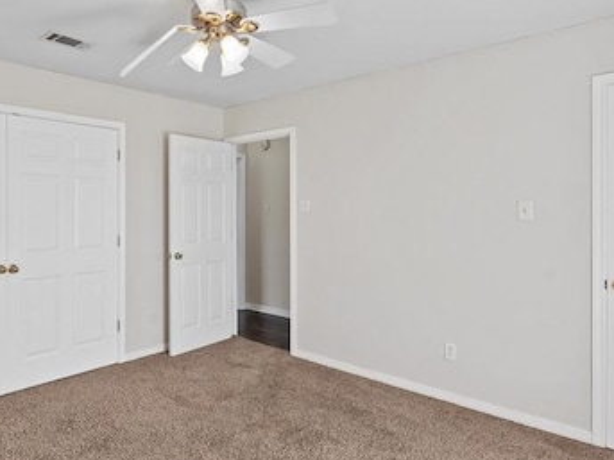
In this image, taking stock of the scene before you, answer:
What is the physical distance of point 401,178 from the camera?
3.59 meters

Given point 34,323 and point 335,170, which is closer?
point 34,323

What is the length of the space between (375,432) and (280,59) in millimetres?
2165

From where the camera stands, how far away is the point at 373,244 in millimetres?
3756

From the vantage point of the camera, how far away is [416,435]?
289cm

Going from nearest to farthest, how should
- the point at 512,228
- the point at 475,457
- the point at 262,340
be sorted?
the point at 475,457, the point at 512,228, the point at 262,340

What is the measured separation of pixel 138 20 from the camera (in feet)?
7.90

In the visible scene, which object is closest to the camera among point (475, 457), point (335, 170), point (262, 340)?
point (475, 457)

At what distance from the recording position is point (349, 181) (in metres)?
3.85

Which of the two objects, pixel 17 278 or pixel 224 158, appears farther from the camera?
pixel 224 158

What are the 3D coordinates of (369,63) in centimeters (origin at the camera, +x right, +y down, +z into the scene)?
(41, -119, 343)

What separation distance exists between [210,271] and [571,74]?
3.09 m

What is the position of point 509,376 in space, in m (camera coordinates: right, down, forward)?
(1.20, 0.90, 3.22)

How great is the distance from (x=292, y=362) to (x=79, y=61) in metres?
2.89

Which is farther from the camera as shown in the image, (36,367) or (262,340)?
(262,340)

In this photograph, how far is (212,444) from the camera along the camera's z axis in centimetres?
258

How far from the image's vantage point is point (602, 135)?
2876mm

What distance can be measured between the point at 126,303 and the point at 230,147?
1787 mm

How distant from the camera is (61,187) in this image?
3.32m

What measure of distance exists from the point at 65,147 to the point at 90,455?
217cm

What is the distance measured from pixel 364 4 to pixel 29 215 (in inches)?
103

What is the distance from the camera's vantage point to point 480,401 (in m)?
3.33

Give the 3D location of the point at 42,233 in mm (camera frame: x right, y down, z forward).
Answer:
(-1971, 28, 3222)
